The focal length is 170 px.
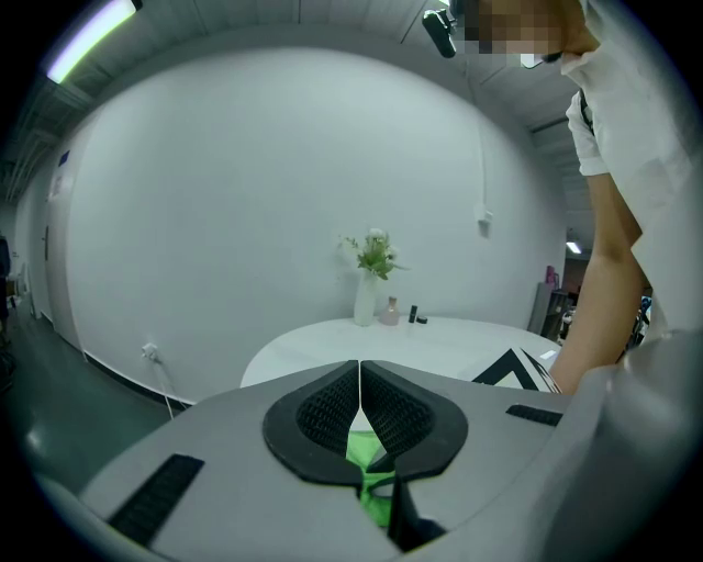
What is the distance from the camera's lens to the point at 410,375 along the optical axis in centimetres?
8.2

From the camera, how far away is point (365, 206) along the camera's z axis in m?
0.641

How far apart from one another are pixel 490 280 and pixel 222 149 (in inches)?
60.74

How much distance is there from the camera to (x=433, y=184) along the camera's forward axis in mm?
687

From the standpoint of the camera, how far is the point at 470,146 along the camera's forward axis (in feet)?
2.289

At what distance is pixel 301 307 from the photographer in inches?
25.63

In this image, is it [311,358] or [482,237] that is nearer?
[311,358]

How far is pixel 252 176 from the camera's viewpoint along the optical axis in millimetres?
525

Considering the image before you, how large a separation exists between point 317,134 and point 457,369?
957mm

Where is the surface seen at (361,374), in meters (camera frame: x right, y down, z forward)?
(0.004, 0.060, 0.099)

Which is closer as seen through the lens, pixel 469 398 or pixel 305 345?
pixel 469 398

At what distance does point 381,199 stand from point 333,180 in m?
0.212

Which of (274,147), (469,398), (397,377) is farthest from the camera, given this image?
(274,147)

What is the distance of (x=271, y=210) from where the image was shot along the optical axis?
56.7 centimetres

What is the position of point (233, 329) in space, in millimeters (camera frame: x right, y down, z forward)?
(-518, 207, 601)

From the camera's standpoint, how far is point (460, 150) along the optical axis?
68.9cm

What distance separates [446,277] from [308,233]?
685mm

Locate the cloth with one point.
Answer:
[368, 460]
